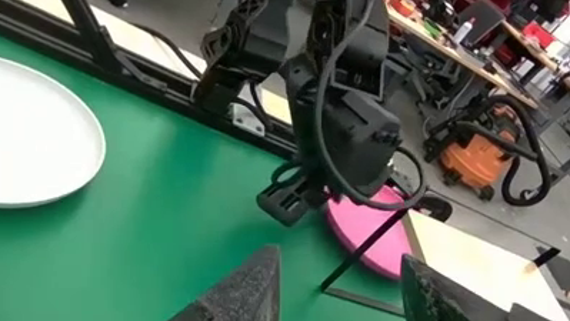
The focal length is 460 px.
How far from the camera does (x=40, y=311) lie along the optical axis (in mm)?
333

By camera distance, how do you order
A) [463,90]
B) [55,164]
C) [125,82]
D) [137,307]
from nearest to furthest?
[137,307]
[55,164]
[125,82]
[463,90]

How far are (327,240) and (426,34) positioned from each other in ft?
8.350

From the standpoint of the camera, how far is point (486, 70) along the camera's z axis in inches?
123.52

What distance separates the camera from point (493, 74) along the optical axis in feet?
10.343

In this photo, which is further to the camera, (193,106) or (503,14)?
(503,14)

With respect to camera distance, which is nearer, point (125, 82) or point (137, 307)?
point (137, 307)

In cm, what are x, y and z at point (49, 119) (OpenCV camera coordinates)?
(-23.5, -4.1, 46.5)

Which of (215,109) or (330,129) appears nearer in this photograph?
(330,129)

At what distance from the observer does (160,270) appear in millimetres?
417

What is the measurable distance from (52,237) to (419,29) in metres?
2.779

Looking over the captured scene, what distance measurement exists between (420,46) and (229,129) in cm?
295.5

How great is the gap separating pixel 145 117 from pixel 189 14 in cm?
241.5

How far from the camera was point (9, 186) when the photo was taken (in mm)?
391

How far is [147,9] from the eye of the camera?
2.575 metres

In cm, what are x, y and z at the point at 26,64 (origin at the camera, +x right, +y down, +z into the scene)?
(-28.9, -10.7, 52.2)

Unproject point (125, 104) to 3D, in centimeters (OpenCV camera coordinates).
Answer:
(-19.3, -6.7, 56.3)

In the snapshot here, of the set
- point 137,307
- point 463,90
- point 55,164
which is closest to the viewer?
point 137,307

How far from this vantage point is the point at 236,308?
2.83 inches

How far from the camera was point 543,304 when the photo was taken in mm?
443

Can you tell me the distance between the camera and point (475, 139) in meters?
3.012

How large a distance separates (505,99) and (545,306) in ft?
9.510

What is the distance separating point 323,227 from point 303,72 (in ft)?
0.747
